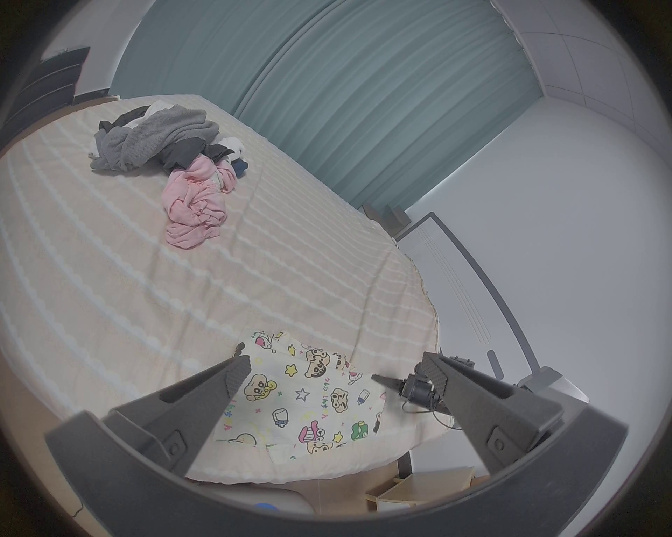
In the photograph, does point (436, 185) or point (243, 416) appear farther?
point (436, 185)

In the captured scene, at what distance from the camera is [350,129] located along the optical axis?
3.926ft

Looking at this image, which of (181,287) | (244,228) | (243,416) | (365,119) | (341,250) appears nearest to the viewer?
(243,416)

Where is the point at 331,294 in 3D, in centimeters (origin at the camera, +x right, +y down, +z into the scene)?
(-1.0, 8.2, 55.5)

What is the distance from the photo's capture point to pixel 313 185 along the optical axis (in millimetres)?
1059

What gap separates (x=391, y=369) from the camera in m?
0.52

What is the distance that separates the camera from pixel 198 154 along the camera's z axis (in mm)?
324

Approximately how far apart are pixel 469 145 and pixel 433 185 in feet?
1.80

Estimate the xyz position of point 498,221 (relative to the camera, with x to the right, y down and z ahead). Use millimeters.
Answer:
(1092, -311, 928)

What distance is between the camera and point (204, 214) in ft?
1.11

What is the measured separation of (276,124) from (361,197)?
994 mm

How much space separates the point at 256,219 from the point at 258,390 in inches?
17.87

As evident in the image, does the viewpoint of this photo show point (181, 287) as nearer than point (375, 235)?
Yes

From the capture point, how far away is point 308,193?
934 millimetres

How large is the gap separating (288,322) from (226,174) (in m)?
0.44

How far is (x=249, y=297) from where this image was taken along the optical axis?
354mm

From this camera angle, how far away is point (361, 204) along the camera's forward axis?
1751 millimetres

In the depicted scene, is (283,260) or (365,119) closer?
(283,260)

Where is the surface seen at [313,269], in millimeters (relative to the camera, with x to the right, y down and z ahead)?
(-70, 2, 568)

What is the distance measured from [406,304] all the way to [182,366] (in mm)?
783

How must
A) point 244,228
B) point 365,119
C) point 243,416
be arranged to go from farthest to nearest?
1. point 365,119
2. point 244,228
3. point 243,416

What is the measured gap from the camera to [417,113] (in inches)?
42.95

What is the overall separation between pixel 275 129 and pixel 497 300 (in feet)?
6.12
